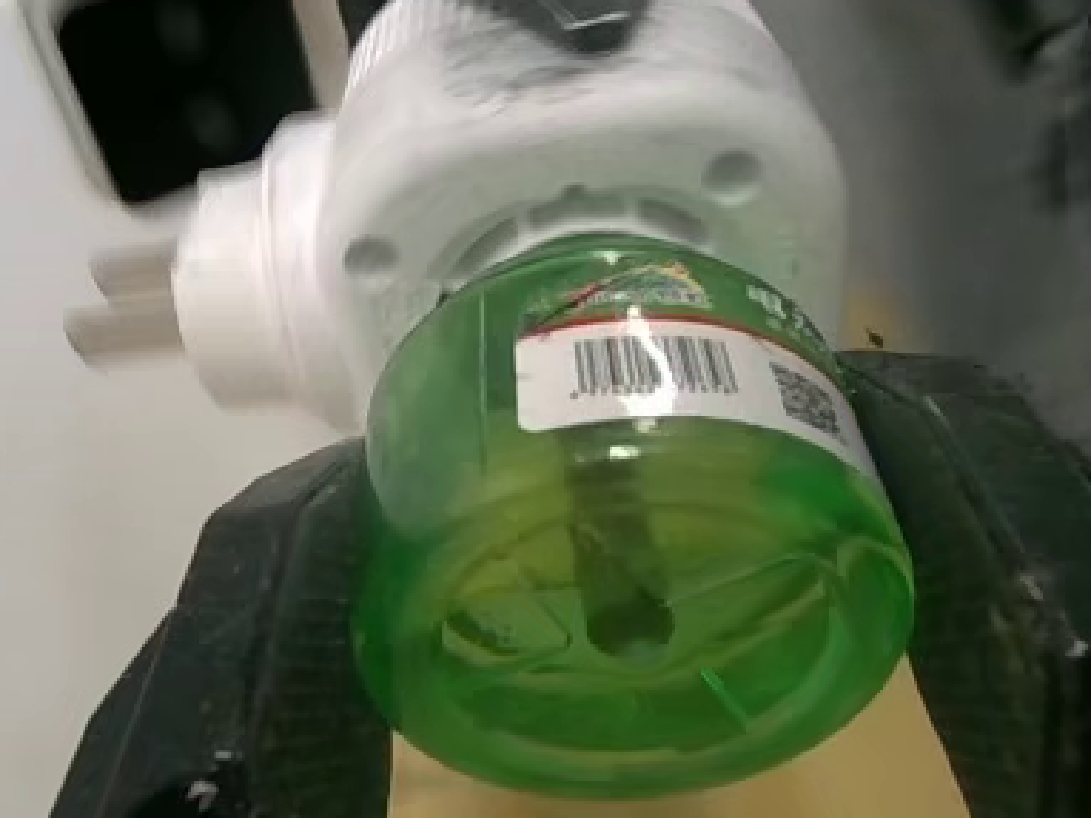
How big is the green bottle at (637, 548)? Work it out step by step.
Real span ≈ 4.5 cm
Endpoints: (620, 796), (659, 244)
Span in the image = √((659 - 620)² + (796 - 244)²) = 553 px
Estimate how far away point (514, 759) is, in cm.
8.8
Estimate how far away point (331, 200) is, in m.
0.107
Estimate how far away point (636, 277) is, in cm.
8.9
